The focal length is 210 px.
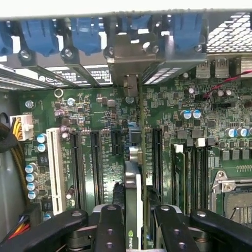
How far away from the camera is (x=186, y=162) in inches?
8.42

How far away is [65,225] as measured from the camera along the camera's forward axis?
0.293 ft

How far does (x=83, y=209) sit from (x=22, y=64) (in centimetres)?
16.6

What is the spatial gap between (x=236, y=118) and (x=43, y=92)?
0.198m

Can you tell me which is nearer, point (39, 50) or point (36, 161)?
point (39, 50)

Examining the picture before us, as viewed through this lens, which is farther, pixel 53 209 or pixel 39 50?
pixel 53 209

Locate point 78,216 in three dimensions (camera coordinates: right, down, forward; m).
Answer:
(-0.022, 0.043, 0.097)

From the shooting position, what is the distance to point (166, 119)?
0.691 ft

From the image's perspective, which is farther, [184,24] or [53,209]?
[53,209]

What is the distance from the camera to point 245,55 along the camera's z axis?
0.177m

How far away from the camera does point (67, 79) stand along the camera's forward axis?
0.156m

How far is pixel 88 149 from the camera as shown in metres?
0.211

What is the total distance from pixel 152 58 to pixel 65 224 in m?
0.085

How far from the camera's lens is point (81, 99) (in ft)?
0.677

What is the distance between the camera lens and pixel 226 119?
21.3 cm

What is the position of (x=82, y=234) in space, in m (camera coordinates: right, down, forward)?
(-0.020, 0.049, 0.092)

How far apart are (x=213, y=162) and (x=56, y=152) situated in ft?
0.528
